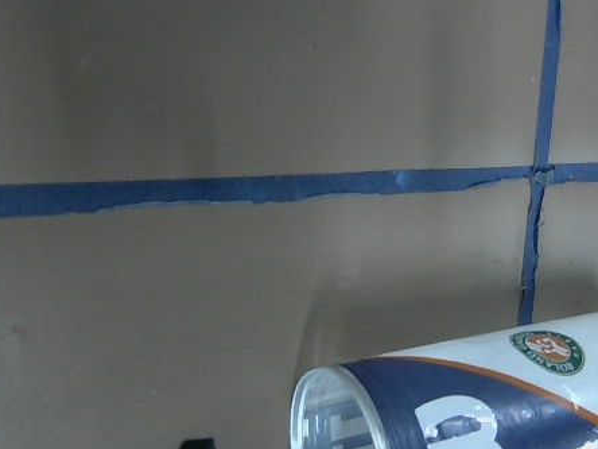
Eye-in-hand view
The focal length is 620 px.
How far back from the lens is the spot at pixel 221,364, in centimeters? 23.8 centimeters
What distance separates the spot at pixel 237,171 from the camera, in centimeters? 22.7 centimeters
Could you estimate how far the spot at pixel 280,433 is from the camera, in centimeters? 25.5 centimeters
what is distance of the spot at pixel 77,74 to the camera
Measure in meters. 0.200 meters
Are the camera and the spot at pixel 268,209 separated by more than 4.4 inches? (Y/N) Y
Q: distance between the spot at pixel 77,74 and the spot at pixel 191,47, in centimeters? 3.7 centimeters
